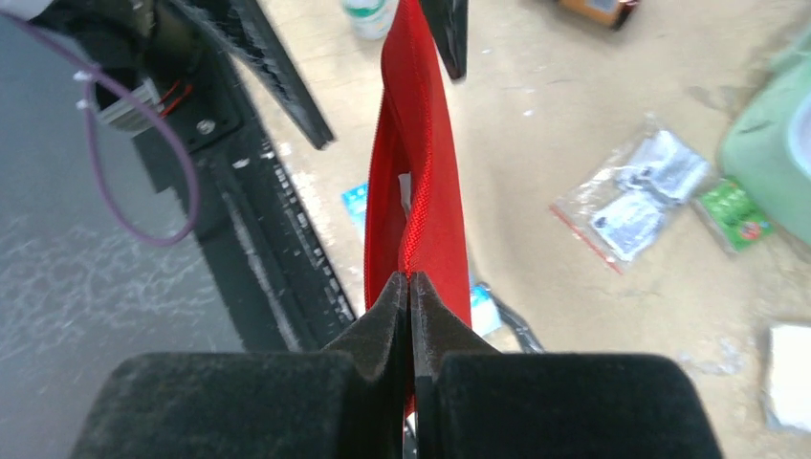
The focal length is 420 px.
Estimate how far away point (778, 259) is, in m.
0.354
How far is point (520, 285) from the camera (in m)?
0.382
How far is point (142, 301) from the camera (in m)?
0.420
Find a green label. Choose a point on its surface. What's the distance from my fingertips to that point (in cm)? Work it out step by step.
Where the fingertips would meet: at (408, 278), depth ≈ 15.0 cm
Green label: at (735, 214), depth ≈ 34.2 cm
Ahead = object depth - fingertip depth = 34.2 - 15.0 = 19.2 cm
Right of the fingertips ≈ 27.0 cm
Down from the fingertips ≈ -3.3 cm
Straight-line distance = √(ahead² + right² + down²) = √(19.2² + 27.0² + (-3.3)²) = 33.3 cm
